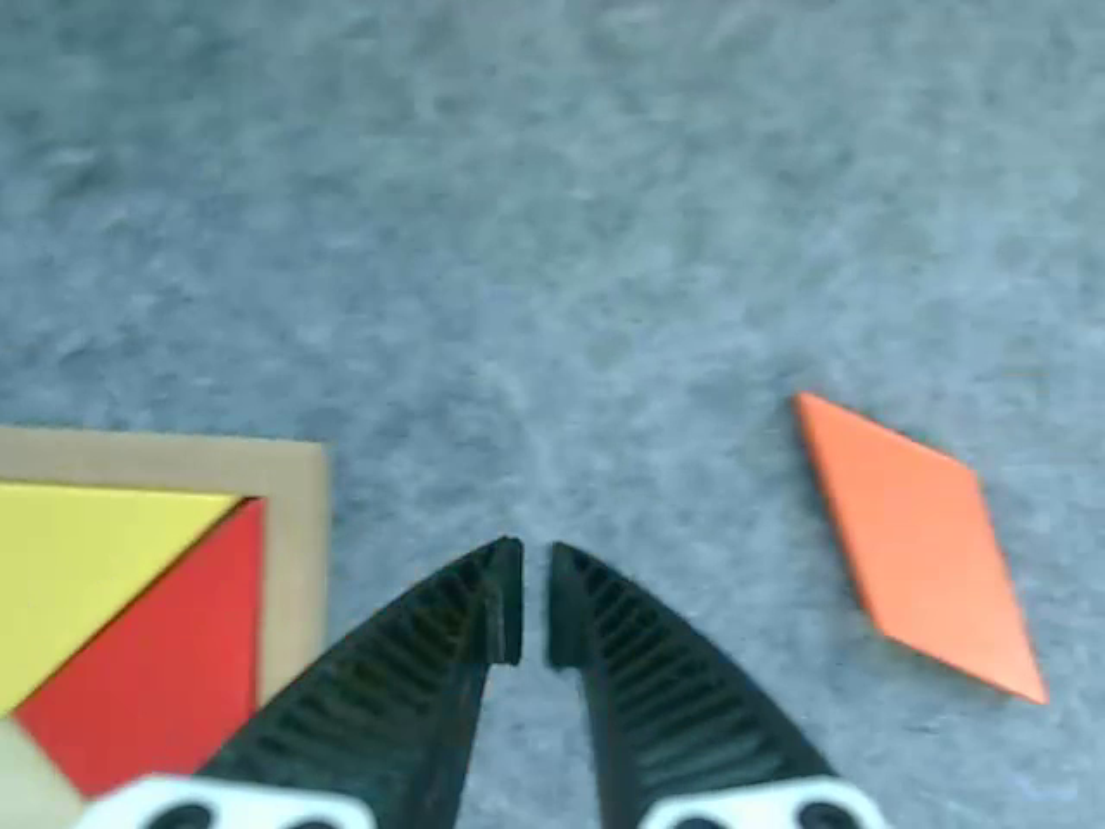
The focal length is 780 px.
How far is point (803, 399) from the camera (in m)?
0.151
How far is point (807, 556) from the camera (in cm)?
15.5
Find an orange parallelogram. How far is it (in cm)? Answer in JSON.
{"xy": [915, 546], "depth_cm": 14.7}
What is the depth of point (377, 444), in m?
0.159
